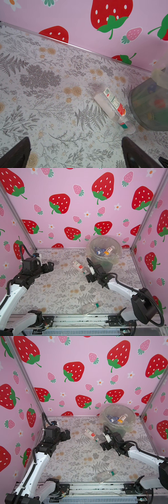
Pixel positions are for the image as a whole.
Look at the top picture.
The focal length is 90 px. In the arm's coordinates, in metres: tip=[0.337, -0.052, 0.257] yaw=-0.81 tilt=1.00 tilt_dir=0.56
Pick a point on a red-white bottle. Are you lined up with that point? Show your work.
Red-white bottle: pixel (111, 104)
Going straight down, the gripper lands at: (53, 143)
Error right in the picture ≈ 0.195 m
Error up in the picture ≈ 0.118 m
Picture right, in the arm's axes = (cos(yaw), sin(yaw)) = (cos(-0.81), sin(-0.81)) = (0.689, -0.724)
Picture up, in the arm's axes = (-sin(yaw), cos(yaw)) = (0.724, 0.689)
Move = error right * picture right + error up * picture up = 0.195 * (0.689, -0.724) + 0.118 * (0.724, 0.689) = (0.220, -0.060) m
New position = tip + move = (0.337, -0.052) + (0.220, -0.060) = (0.557, -0.112) m
Distance to move = sqrt(0.220^2 + (-0.060)^2) = 0.228 m
Lined up (within 0.02 m)? 0.228 >= 0.02, so no
